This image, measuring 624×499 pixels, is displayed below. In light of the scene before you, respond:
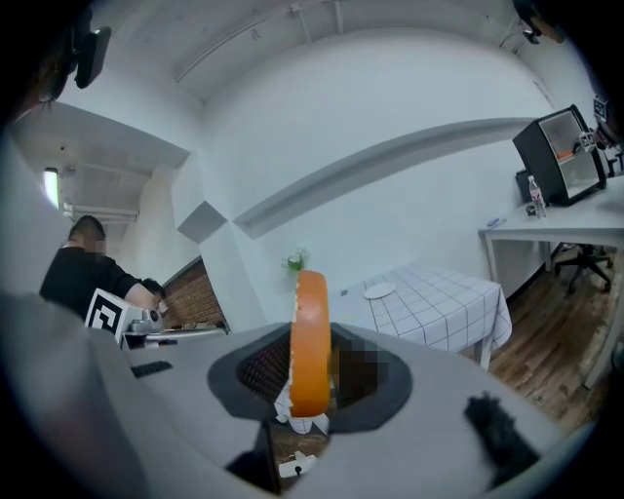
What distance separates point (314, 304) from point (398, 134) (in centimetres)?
102.5

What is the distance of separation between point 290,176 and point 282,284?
73.4 centimetres

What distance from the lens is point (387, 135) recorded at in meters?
0.67

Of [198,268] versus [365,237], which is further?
[198,268]

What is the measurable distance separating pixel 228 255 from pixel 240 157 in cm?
71.5

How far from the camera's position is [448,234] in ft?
2.48

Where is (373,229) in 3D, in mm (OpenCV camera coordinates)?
(378, -117, 875)

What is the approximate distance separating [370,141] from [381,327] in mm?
913

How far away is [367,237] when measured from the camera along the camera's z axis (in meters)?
0.89

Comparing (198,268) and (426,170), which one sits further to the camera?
(198,268)

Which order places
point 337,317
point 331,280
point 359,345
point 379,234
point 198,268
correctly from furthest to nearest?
1. point 198,268
2. point 331,280
3. point 379,234
4. point 337,317
5. point 359,345

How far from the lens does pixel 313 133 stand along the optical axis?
30.42 inches

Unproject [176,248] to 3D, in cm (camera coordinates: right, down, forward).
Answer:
(-141.2, -0.2, 120.0)

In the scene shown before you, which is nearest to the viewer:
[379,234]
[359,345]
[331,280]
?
[359,345]

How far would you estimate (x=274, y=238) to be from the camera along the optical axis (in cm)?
103.9

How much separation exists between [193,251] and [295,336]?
150.6 cm

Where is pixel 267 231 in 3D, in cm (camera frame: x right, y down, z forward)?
(-33.6, -12.4, 104.9)

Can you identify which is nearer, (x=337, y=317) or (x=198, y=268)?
(x=337, y=317)

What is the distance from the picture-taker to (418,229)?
805mm

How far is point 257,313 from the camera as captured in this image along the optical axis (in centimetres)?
88.9

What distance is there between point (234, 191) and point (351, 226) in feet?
2.75

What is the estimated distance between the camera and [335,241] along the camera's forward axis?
36.89 inches

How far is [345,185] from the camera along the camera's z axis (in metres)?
0.90
